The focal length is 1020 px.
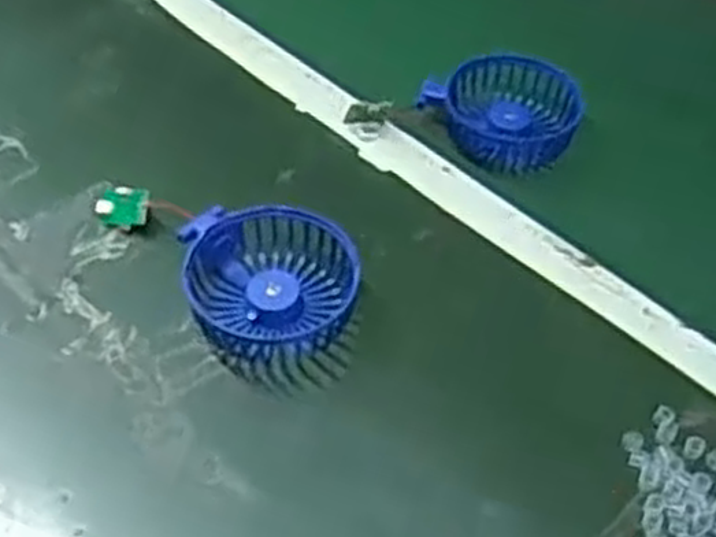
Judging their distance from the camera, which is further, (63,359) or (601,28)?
(601,28)

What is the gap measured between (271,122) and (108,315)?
17.0 centimetres

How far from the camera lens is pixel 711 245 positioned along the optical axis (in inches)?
31.25

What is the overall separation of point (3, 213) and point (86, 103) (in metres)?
0.099

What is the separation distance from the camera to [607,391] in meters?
0.507

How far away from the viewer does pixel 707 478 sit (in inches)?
18.68

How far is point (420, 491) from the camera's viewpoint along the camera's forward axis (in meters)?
0.485

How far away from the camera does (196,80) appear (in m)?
0.656

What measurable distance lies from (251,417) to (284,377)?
26mm

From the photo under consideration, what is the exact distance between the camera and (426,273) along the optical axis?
0.560 meters

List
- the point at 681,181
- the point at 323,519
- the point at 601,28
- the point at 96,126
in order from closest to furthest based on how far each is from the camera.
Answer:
the point at 323,519, the point at 96,126, the point at 681,181, the point at 601,28

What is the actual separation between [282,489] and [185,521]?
4.8 centimetres

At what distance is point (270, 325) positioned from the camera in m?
0.524

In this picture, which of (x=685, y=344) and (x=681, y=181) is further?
(x=681, y=181)

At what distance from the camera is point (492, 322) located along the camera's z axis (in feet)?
1.758

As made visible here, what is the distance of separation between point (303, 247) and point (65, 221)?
0.144m

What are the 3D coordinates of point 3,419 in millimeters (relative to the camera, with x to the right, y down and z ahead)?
(-172, 74, 496)

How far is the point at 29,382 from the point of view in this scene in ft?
1.677

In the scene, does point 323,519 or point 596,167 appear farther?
point 596,167

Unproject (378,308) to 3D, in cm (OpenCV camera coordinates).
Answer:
(1.1, 2.1, 53.9)

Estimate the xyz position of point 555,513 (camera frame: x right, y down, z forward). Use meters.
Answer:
(0.092, 0.114, 0.471)

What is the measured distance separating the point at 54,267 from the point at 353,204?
17.2cm

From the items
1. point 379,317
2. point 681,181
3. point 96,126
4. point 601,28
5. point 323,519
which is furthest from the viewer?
point 601,28
